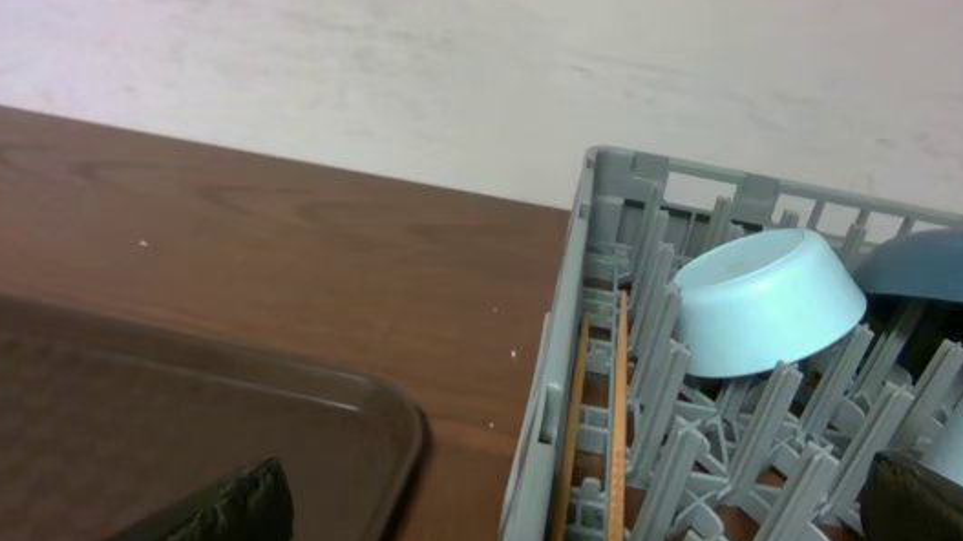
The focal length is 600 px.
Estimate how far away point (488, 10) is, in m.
0.532
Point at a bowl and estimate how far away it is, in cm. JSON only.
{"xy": [773, 298], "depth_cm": 31.2}
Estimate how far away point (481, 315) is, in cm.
43.3
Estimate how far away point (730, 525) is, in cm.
30.0
